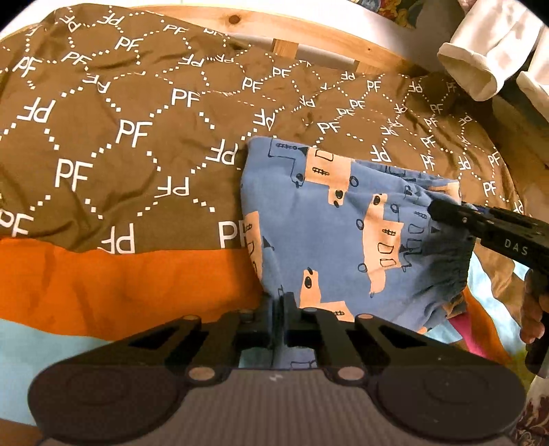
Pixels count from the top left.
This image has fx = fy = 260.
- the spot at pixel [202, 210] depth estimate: 21.1 cm
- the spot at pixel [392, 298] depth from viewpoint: 19.7 cm
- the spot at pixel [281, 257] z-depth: 18.6 cm
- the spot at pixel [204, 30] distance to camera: 28.6 cm
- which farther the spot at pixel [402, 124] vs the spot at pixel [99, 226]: The spot at pixel [402, 124]
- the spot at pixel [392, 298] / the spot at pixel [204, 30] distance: 43.9 cm
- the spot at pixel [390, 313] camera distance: 19.0 cm
